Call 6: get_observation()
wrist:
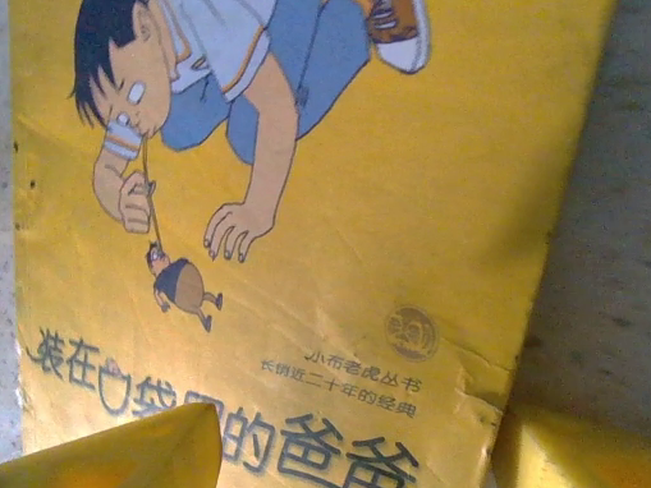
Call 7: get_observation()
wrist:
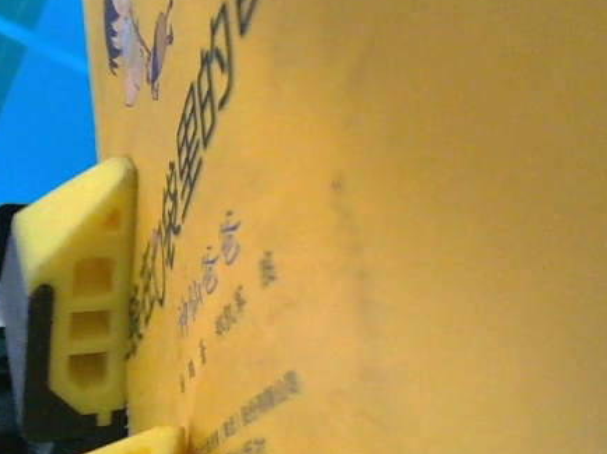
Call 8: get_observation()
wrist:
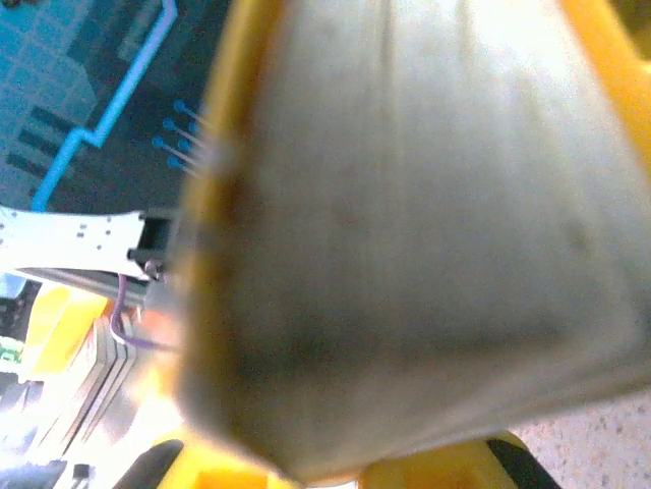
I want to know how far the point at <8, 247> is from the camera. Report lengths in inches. It's about 16.7 inches away.
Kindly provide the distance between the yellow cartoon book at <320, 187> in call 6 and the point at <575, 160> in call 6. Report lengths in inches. I get 1.7 inches.
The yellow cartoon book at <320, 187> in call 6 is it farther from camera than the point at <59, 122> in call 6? no
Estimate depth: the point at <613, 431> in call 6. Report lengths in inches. Looks like 2.9 inches.
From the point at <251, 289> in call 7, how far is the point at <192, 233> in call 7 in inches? About 0.9 inches, straight-line.
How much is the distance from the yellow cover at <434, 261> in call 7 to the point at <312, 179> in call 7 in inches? Straight line: 0.8 inches.
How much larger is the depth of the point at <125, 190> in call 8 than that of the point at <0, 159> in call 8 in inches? I'd say 3.9 inches.
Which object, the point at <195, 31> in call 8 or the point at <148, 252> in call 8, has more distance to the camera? The point at <195, 31> in call 8 sits farther back.
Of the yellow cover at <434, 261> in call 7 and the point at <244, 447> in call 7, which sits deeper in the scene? Looks like the point at <244, 447> in call 7.
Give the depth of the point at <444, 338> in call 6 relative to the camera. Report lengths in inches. Estimated at 3.3 inches.
